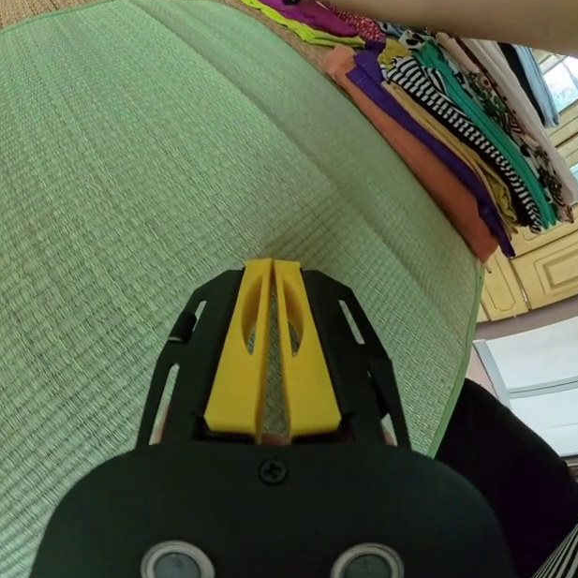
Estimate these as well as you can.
<question>From this vantage point, how far off is pixel (x=238, y=490) in mm?</question>
<answer>~45mm.</answer>
<question>dist pixel (x=277, y=495) to pixel (x=163, y=458) in mm?</question>
<answer>~27mm.</answer>
<question>I'm checking: pixel (x=277, y=495) further than 32mm from the camera?</question>
<answer>Yes.</answer>
<question>Work out how far pixel (x=163, y=458) is from the camera's viewpoint. Report lengths in mm.</question>
<answer>~49mm.</answer>
<question>Find the depth of pixel (x=240, y=473). Report lengths in mm.</question>
<answer>~48mm.</answer>
